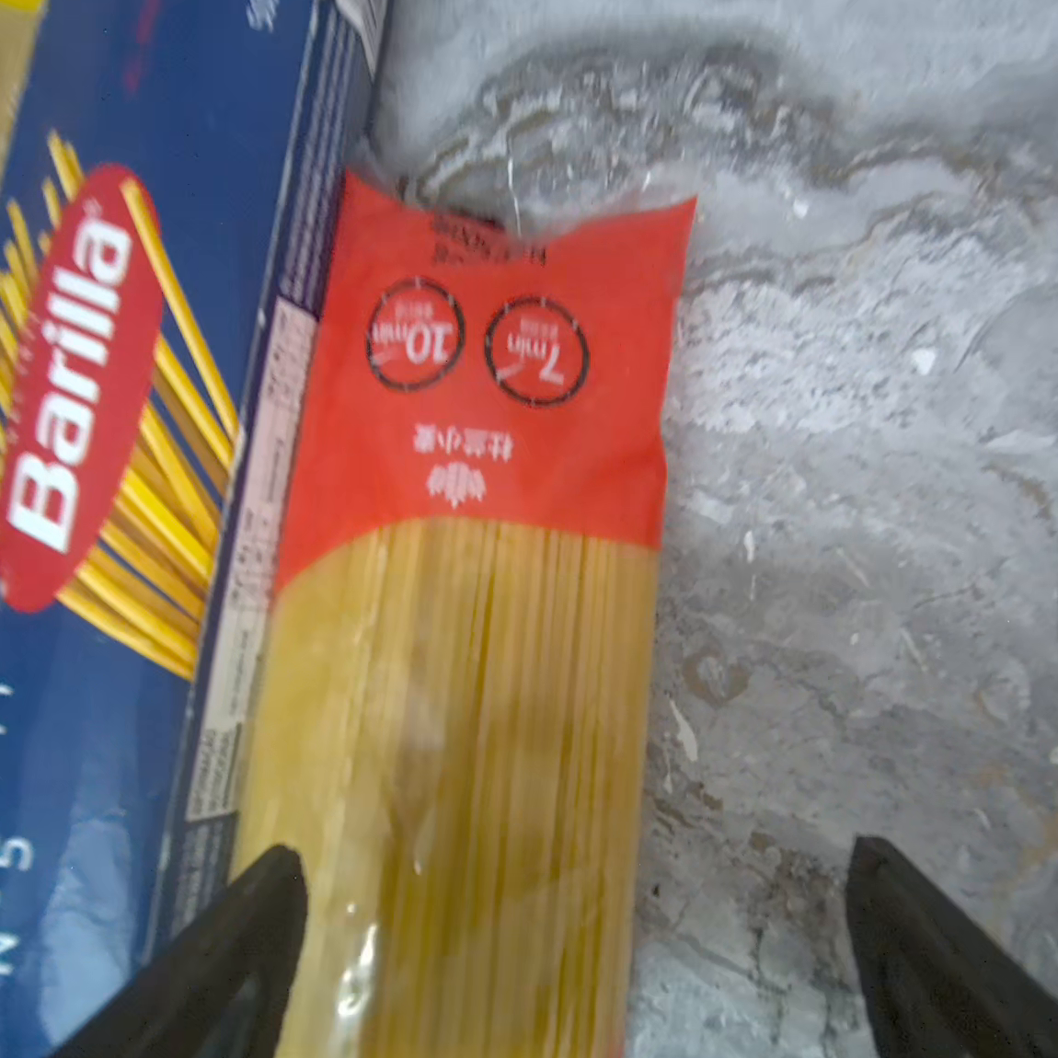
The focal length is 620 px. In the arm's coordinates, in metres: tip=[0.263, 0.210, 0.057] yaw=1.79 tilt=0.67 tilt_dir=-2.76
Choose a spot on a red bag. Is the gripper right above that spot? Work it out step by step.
Red bag: pixel (484, 606)
Where the gripper would land: (573, 837)
Offset right in the picture ≈ -0.016 m
Offset up in the picture ≈ 0.039 m
Picture right, in the arm's axes = (cos(yaw), sin(yaw)) = (cos(1.79), sin(1.79)) = (-0.217, 0.976)
Picture up, in the arm's axes = (-sin(yaw), cos(yaw)) = (-0.976, -0.217)
Move = offset right × picture right + offset up × picture up = -0.016 × (-0.217, 0.976) + 0.039 × (-0.976, -0.217) = (-0.035, -0.024) m
Target = tip + move = (0.263, 0.210) + (-0.035, -0.024) = (0.228, 0.186) m
Distance to move = √((-0.035)² + (-0.024)²) = 0.042 m
Lined up (within 0.02 m)? 0.042 ≥ 0.02, so no
